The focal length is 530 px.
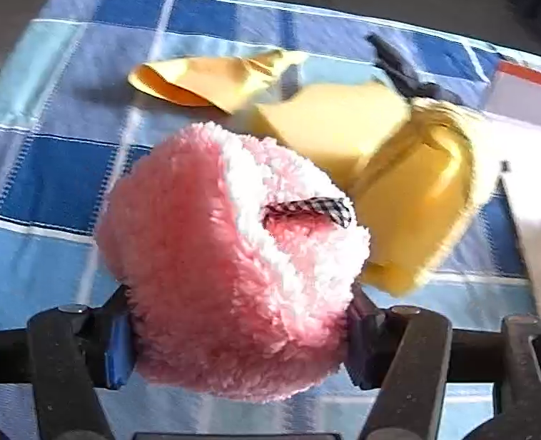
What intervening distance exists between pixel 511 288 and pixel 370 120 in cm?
13.4

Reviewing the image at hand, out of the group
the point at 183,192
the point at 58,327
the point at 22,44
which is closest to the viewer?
the point at 58,327

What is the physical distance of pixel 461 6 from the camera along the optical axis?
143.5 centimetres

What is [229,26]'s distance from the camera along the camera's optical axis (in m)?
0.419

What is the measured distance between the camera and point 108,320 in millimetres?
102

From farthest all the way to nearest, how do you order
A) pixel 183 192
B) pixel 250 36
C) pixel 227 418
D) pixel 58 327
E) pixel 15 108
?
pixel 250 36
pixel 15 108
pixel 227 418
pixel 183 192
pixel 58 327

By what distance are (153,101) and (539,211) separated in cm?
27.4

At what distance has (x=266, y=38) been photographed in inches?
16.46

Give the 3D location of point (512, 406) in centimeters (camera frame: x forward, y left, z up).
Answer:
(7.0, -3.6, -2.8)

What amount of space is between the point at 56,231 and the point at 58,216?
10 mm

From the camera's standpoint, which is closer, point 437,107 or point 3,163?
point 437,107

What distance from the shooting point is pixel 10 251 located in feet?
0.810

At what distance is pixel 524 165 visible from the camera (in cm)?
36.6

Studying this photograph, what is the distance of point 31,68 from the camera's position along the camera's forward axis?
0.340 metres

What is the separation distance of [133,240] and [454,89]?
1.214 ft

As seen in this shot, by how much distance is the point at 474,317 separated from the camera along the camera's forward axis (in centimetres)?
27.5

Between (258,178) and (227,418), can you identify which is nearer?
(258,178)

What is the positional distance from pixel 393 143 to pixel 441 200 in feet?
0.119

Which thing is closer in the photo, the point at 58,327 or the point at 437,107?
the point at 58,327

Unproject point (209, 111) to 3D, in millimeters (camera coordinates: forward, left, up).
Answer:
(340, 40, 70)

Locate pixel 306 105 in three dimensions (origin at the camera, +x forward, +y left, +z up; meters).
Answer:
(0.318, -0.022, 0.069)

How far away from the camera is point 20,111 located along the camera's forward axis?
1.020 feet

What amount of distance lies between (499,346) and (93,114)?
292mm
